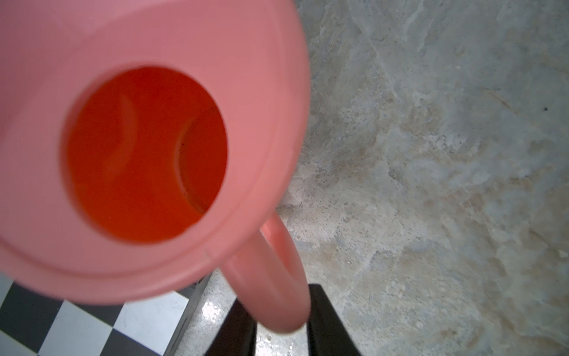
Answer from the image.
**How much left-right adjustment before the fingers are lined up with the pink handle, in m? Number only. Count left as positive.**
0.003

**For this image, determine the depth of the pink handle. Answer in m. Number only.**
0.057

